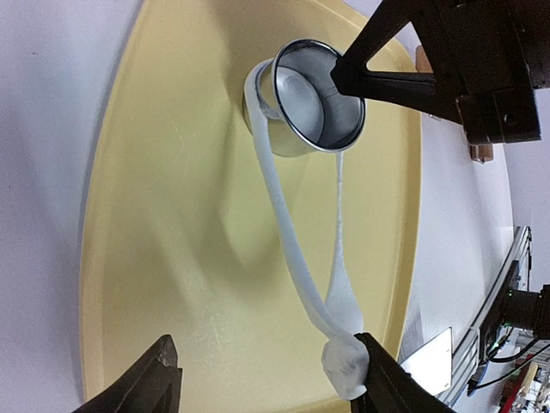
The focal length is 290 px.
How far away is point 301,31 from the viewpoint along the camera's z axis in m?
0.17

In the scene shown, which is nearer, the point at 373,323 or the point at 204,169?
the point at 204,169

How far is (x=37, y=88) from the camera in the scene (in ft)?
0.33

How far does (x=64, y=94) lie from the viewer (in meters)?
0.11

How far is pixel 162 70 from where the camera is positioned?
13.0 centimetres

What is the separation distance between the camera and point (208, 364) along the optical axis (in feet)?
0.45

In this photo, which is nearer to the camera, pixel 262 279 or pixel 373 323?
pixel 262 279

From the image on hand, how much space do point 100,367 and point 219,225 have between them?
3.74 inches

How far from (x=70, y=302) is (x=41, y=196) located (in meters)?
0.05

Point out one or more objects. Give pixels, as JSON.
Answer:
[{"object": "shiny metal ring cutter", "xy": [314, 95]}]

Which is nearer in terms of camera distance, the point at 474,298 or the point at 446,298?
the point at 446,298

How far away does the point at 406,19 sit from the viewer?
0.09 metres

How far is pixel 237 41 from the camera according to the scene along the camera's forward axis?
0.15 meters

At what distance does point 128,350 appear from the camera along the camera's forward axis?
0.12 meters

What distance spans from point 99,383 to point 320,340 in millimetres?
135

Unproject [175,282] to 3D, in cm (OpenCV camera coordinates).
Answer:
(-4.4, 3.9, 13.2)

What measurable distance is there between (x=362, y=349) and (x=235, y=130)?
0.12 metres

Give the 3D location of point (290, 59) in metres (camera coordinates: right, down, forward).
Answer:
(0.012, -0.078, 0.148)
